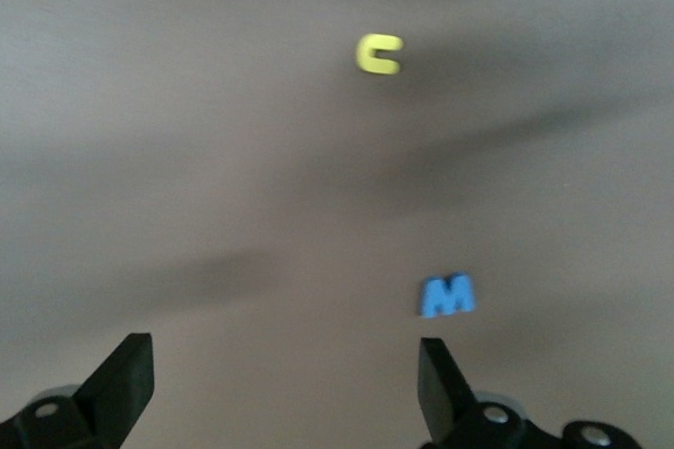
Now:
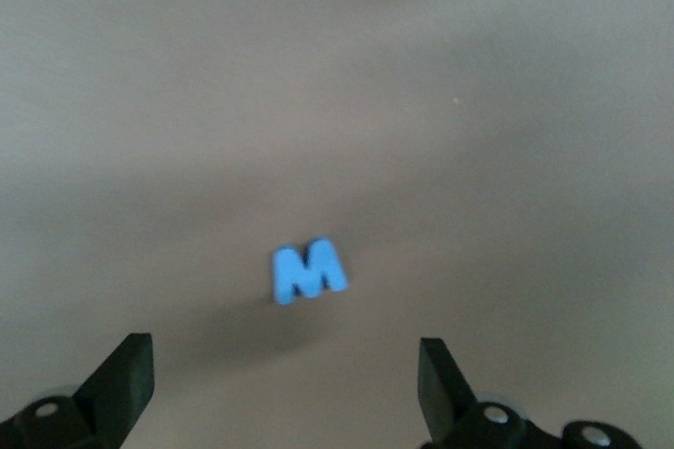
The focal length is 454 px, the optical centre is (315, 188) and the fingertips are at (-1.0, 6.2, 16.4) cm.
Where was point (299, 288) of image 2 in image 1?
[440, 307]
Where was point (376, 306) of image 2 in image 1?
[491, 324]
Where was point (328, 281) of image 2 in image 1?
[461, 304]
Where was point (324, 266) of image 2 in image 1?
[461, 293]
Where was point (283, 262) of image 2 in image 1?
[432, 289]
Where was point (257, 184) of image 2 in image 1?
[422, 233]
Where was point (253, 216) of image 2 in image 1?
[416, 254]
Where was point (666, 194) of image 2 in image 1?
out of view
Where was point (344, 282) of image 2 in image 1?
[473, 305]
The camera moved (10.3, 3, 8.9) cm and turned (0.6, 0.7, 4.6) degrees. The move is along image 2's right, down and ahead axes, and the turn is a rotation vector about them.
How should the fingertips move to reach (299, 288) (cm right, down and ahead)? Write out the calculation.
In image 1: (440, 307)
Lens distortion: small
Corrected for the turn = (440, 307) rotated by (-0.6, -0.7, -4.6) degrees = (444, 301)
Shift in x = 444 − 299 = 145 px
Pixels from centre = 444 − 315 = 129 px
Depth = (focal length × move right − pixels from centre × move ahead) ÷ shift = (454 × 10.3 − 129 × 8.9) ÷ 145 = (4676.2 − 1148.1) ÷ 145 = 3528.1 ÷ 145 = 24.3 cm
Right of the camera = (x − centre x) × depth ÷ focal length = (299 − 315) × 24.3 ÷ 454 = -0.9 cm
Down from the camera = (y − centre y) × depth ÷ focal length = (288 − 188) × 24.3 ÷ 454 = 5.4 cm
Offset = (right, down, depth) − fingertips = (-0.9, 5.4, 24.3) − (-1.0, 6.2, 16.4) = (0.1, -0.8, 7.9) cm
Is that point where the fingertips would close? no
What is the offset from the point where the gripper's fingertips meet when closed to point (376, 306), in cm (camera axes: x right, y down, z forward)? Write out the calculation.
In image 1: (491, 324)
Lens distortion: small
Corrected for the turn = (491, 324) rotated by (-0.6, -0.7, -4.6) degrees = (496, 314)
Shift in x = 496 − 376 = 120 px
Pixels from centre = 496 − 315 = 181 px
Depth = (focal length × move right − pixels from centre × move ahead) ÷ shift = (454 × 10.3 − 181 × 8.9) ÷ 120 = (4676.2 − 1610.9) ÷ 120 = 3065.3 ÷ 120 = 25.5 cm
Right of the camera = (x − centre x) × depth ÷ focal length = (376 − 315) × 25.5 ÷ 454 = 3.4 cm
Down from the camera = (y − centre y) × depth ÷ focal length = (306 − 188) × 25.5 ÷ 454 = 6.6 cm
Offset = (right, down, depth) − fingertips = (3.4, 6.6, 25.5) − (-1.0, 6.2, 16.4) = (4.4, 0.4, 9.1) cm
Is that point where the fingertips would close? no
